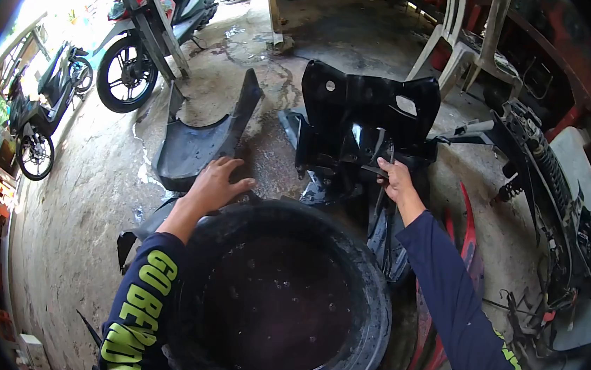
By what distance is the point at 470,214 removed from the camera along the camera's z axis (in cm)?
56.0

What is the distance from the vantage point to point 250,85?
80.1 centimetres

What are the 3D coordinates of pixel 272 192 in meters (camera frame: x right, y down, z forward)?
(-0.075, 0.025, 0.714)

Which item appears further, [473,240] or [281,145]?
[281,145]

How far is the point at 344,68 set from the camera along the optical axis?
1.012 m

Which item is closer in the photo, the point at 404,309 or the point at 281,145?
the point at 404,309

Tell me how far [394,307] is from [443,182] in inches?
19.89

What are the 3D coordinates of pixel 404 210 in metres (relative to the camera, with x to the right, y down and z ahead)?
(0.225, 0.051, 0.402)

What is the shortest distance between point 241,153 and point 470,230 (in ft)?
2.889

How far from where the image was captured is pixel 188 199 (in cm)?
33.9

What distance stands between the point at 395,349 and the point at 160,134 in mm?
1289

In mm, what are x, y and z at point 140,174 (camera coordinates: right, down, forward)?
(-711, -55, 807)

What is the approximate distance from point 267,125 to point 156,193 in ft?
1.765

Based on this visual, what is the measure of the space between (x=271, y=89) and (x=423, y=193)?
2.627ft

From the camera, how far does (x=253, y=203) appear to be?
441 millimetres

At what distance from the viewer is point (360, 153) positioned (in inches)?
20.94

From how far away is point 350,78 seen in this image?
0.491m

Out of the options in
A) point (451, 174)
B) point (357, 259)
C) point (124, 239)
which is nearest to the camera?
point (357, 259)

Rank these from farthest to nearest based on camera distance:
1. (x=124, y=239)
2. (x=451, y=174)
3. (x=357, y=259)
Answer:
(x=451, y=174) > (x=124, y=239) > (x=357, y=259)

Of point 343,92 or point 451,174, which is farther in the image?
point 451,174

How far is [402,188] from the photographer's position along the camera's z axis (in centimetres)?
41.9

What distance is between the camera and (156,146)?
0.852m

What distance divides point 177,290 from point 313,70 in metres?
0.654
